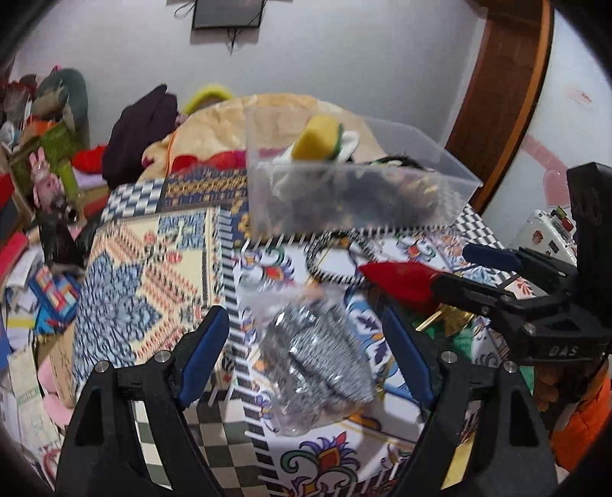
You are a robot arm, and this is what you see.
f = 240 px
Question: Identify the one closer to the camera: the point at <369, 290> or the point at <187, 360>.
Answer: the point at <187, 360>

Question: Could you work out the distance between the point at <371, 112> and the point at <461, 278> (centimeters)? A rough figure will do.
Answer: 188 cm

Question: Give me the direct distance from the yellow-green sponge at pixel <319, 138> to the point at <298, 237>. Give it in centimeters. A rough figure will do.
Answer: 9 cm

